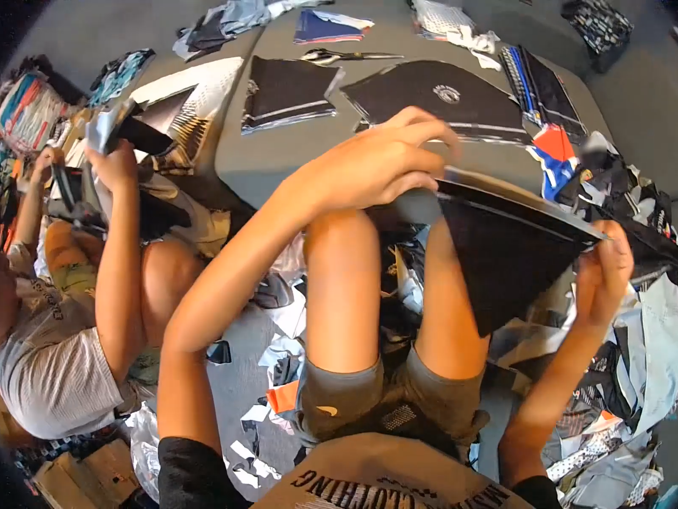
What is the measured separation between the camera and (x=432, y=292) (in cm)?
34.8

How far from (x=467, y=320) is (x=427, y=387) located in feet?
0.43

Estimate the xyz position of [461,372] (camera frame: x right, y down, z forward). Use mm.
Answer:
(175, 171, 318)

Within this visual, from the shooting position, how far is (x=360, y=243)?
1.064 feet

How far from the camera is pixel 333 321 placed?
0.33m

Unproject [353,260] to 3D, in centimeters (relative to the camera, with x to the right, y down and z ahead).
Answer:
(1.8, 0.7, 32.1)

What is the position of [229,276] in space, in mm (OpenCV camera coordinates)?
(-103, 20, 228)

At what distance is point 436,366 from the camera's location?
340mm

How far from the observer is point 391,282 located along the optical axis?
2.447 feet

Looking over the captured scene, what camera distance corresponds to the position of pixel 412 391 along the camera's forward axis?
37.8 cm

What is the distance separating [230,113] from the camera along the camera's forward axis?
511 millimetres

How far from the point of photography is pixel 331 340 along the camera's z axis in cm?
33.4

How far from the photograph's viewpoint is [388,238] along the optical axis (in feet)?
2.38
